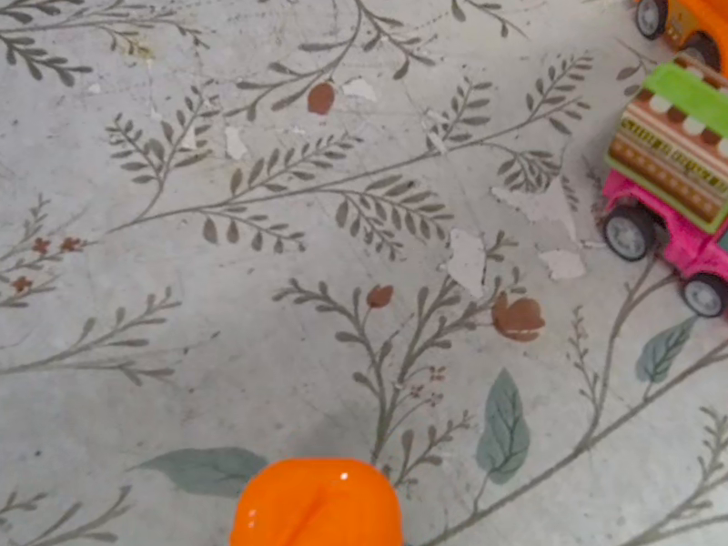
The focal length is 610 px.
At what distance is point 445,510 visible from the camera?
119mm

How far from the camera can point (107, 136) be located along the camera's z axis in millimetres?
177

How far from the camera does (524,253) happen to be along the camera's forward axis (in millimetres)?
150

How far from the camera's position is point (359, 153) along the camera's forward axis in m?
0.17

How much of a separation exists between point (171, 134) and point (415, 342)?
0.278 feet

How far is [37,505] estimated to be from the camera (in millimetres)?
128

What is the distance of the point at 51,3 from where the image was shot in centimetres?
20.4

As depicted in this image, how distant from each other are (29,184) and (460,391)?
11.7 centimetres

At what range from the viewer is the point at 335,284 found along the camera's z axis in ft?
0.49

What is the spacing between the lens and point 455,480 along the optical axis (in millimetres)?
122

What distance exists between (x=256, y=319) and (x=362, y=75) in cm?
7.6

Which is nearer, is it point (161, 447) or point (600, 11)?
point (161, 447)

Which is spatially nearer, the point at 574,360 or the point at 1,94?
the point at 574,360

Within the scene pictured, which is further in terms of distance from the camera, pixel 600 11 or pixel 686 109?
pixel 600 11

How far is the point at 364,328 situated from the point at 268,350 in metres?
0.02

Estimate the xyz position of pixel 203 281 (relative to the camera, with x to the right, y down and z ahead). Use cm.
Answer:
(-3.6, 0.3, 15.2)

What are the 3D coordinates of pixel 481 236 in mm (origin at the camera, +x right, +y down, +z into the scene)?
(30, -8, 153)
